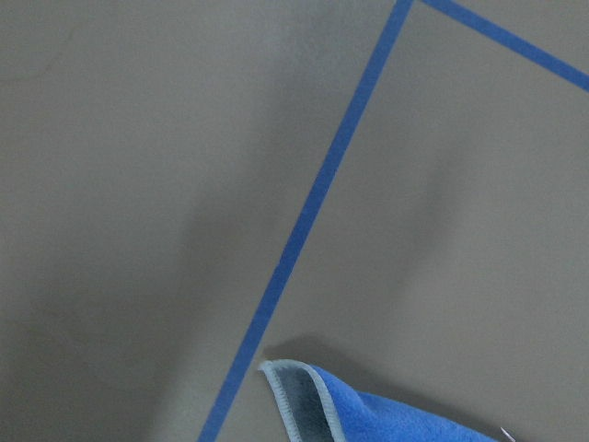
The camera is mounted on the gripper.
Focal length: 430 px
I'd like to know the distance between the spot at pixel (201, 81) and the spot at pixel (561, 333).
[1] 279 millimeters [2] 441 millimeters [3] 177 millimeters
[1] 279 millimeters
Tell me how far into the scene the spot at pixel (84, 319) sits, measured from the camera.
[1] 120 millimeters [2] 237 millimeters
[2] 237 millimeters
Let me know the depth of the spot at pixel (378, 326).
[1] 126 millimeters [2] 262 millimeters
[2] 262 millimeters
